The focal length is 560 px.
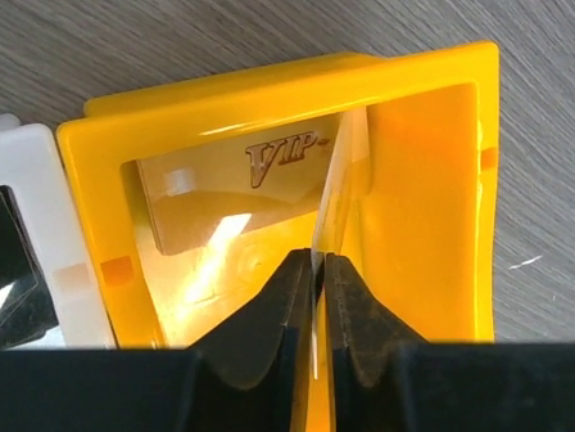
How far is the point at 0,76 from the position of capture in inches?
7.00

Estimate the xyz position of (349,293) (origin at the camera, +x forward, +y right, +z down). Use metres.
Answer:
(0.111, 0.013, 0.015)

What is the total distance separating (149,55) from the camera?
192 millimetres

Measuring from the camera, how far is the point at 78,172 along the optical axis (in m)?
0.12

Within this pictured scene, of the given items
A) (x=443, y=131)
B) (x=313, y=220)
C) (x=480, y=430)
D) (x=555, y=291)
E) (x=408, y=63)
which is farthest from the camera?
(x=555, y=291)

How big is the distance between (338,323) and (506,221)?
22.9 centimetres

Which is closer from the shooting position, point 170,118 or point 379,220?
point 170,118

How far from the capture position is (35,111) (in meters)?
0.18

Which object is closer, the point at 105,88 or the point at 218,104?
the point at 218,104

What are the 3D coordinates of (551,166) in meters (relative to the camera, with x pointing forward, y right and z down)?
(0.291, 0.144, -0.027)

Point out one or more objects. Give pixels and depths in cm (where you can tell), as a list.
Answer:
- credit card (335, 187)
- orange tray (448, 144): 17.3 cm

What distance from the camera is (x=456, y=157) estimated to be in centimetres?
17.2

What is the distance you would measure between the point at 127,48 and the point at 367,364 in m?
0.15

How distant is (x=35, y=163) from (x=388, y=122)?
124 millimetres

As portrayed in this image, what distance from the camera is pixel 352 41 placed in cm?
22.0

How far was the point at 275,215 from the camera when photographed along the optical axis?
0.21 m

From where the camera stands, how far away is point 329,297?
108 mm

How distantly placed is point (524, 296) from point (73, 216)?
0.27m
